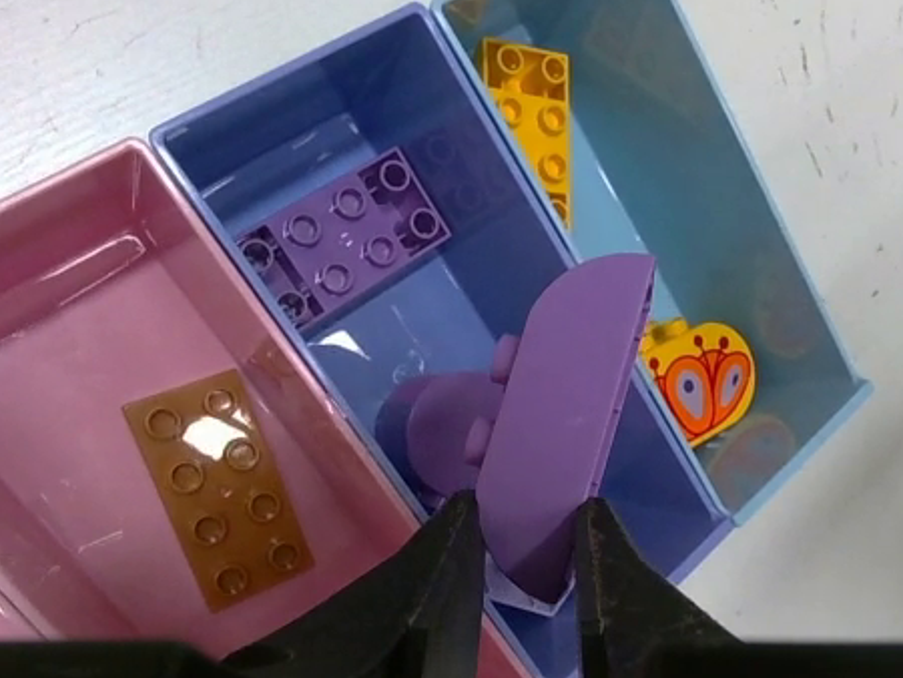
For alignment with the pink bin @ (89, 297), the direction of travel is left.
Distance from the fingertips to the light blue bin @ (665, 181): 17 cm.
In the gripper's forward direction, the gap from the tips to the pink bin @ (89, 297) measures 8 cm.
